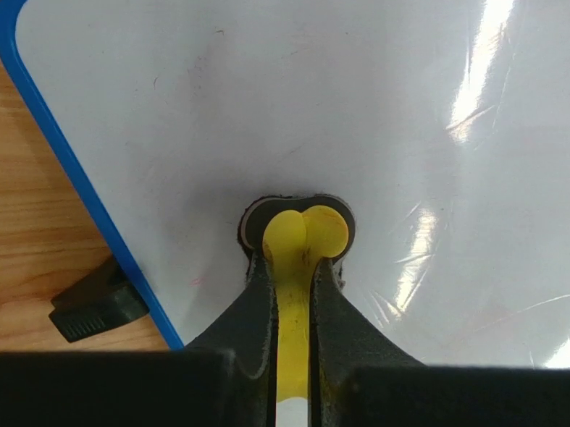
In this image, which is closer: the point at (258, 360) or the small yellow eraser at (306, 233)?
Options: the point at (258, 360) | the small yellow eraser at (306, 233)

the point at (258, 360)

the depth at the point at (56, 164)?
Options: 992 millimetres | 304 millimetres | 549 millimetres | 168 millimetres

168 millimetres

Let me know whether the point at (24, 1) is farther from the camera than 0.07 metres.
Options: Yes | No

Yes

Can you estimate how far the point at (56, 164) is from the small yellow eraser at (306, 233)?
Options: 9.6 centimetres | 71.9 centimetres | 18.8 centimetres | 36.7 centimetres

9.6 centimetres

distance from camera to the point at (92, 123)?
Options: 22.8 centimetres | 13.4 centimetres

13.4 centimetres

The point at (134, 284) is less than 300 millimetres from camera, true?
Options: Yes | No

Yes

